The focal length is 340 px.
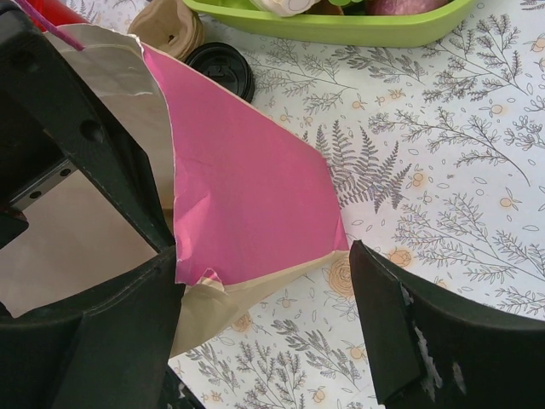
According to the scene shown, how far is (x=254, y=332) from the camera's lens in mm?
390

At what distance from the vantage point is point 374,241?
347mm

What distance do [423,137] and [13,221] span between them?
1.131 ft

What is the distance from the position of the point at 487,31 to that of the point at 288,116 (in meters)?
0.22

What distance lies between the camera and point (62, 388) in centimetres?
6.4

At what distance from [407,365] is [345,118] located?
326mm

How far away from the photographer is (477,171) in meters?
0.32

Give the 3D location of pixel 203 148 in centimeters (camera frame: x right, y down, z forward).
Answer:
(-3.0, -2.6, 14.6)

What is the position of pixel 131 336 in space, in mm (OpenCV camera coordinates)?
(-38, 35, 90)

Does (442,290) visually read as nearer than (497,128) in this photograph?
Yes

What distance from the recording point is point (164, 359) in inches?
4.61

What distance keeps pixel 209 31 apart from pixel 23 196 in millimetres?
388

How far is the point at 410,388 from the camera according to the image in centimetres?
8.6

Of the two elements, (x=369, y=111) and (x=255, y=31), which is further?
(x=255, y=31)

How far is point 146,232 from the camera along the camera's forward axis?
16.1 cm

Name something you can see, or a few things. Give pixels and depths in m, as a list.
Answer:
- brown carrier (170,26): 0.463 m

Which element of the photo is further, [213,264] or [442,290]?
[213,264]

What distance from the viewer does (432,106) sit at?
0.34 m
